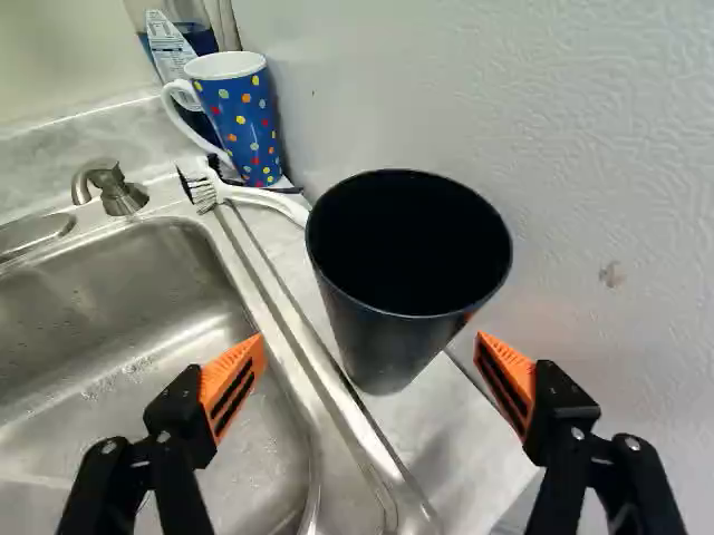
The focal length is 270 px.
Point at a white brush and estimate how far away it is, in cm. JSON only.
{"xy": [204, 188], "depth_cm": 33.3}
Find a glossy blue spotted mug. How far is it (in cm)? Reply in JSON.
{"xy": [229, 83], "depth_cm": 27.6}
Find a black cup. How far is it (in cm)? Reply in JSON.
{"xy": [409, 250], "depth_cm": 17.2}
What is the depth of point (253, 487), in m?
0.351
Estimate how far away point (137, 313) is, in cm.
40.8
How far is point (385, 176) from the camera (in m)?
0.139
